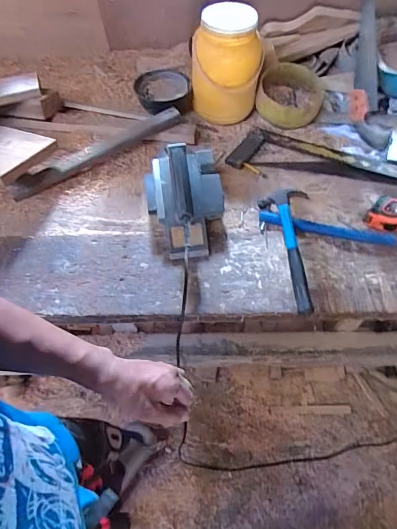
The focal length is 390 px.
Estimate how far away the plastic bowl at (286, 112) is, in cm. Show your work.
Endpoints: (256, 95), (324, 95)
Physical span ≈ 17.0 cm
Span in pixels = 324 - 256 = 68 px
Distance = focal length × physical span / span in pixels = 390 × 17.0 / 68 = 97.5 cm
